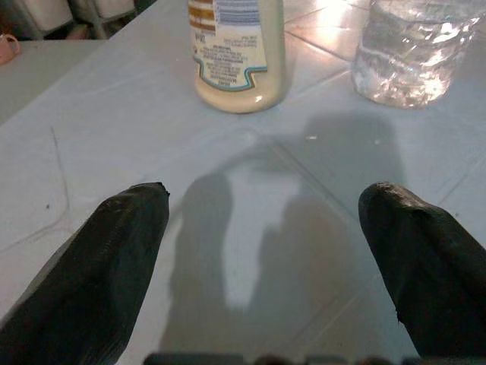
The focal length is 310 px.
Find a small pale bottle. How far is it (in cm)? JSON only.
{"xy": [238, 38], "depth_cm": 15.4}
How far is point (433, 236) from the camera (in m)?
0.068
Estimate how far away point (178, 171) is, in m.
0.161
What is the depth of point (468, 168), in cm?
15.4
